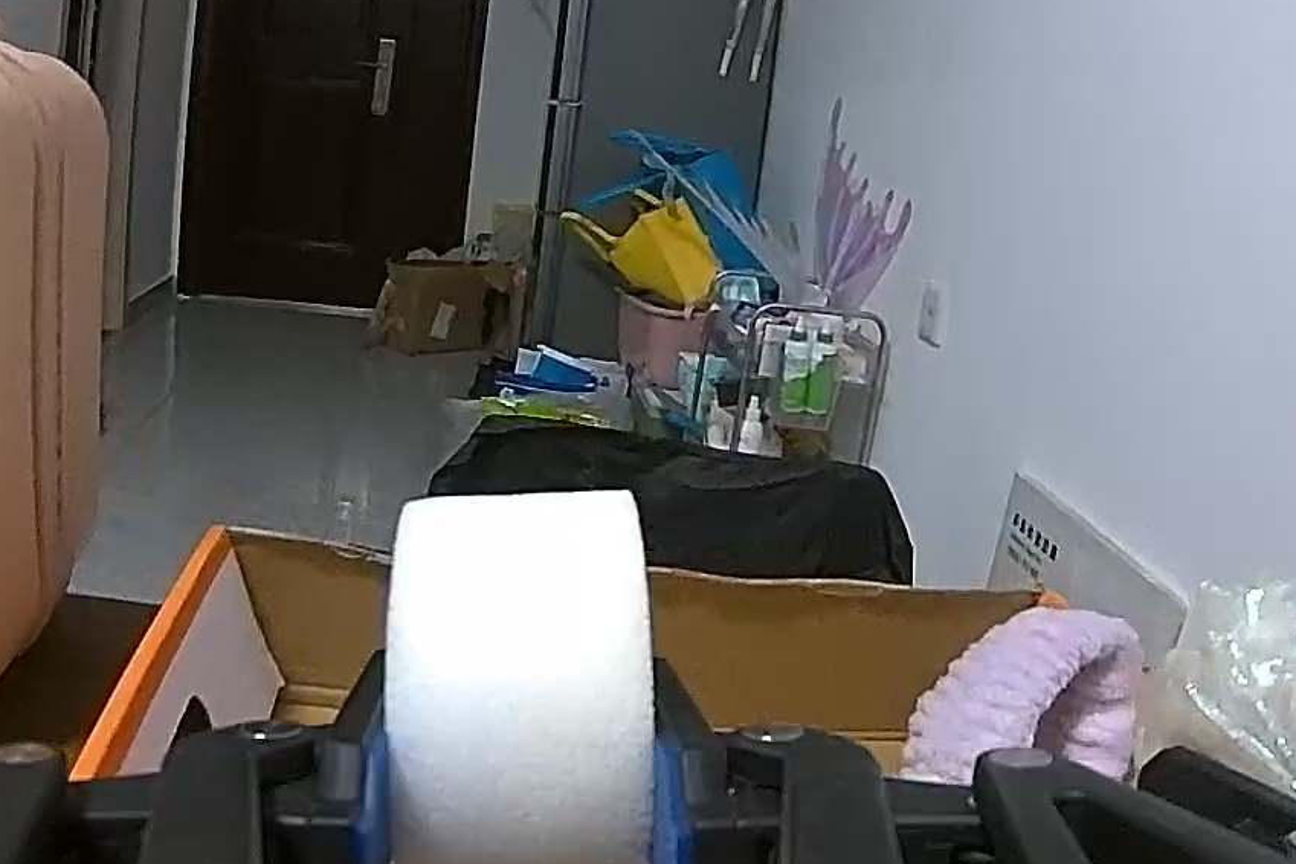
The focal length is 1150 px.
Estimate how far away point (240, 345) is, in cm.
395.3
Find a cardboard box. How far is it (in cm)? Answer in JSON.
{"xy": [272, 623], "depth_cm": 41.6}
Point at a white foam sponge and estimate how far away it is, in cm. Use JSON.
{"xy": [518, 603], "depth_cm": 12.6}
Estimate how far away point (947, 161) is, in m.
1.755
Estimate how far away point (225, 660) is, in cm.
36.7
